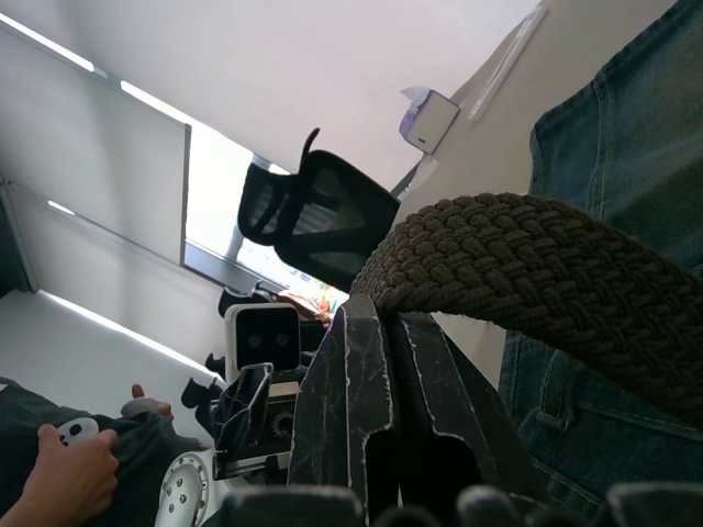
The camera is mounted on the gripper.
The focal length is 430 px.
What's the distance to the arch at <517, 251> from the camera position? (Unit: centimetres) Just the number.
8.3
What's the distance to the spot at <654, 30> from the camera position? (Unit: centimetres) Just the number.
28.9
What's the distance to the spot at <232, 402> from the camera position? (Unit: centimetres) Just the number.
20.5
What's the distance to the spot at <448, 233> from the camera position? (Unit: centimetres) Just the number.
8.9
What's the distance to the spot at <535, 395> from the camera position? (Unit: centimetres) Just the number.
21.7
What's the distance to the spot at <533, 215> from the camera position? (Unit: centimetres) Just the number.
8.8
